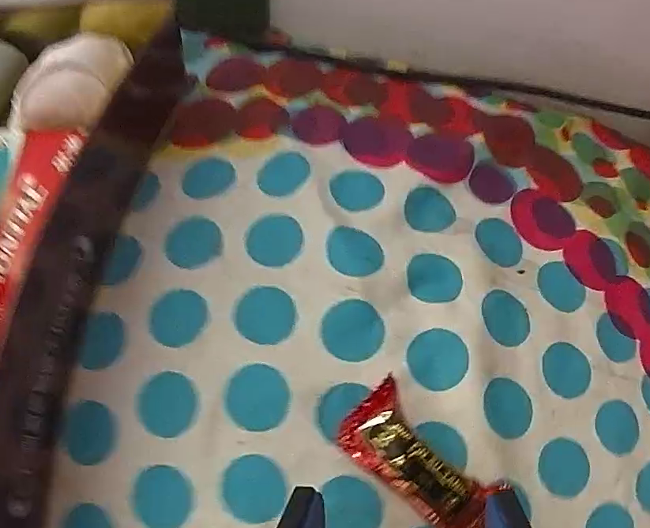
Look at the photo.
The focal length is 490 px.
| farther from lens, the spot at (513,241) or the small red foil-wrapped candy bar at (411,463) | the spot at (513,241) |
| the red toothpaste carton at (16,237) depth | 16.7 cm |
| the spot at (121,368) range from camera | 17.2 cm |
